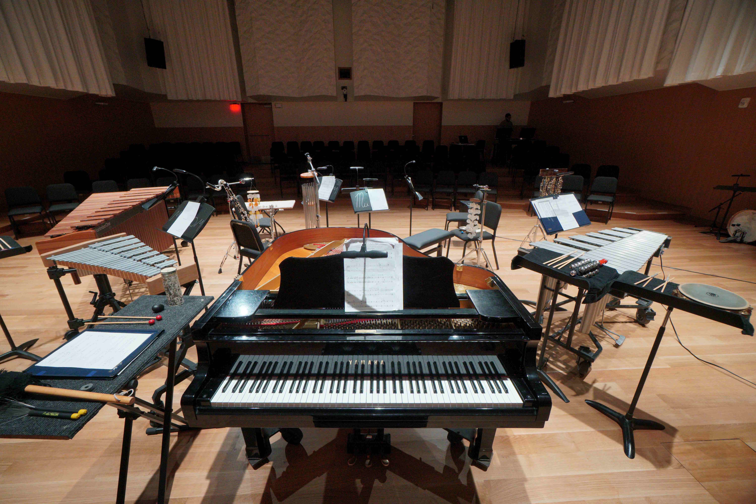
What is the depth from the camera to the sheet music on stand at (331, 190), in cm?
390.6
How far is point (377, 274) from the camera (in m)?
1.42
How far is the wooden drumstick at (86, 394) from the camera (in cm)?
103.1
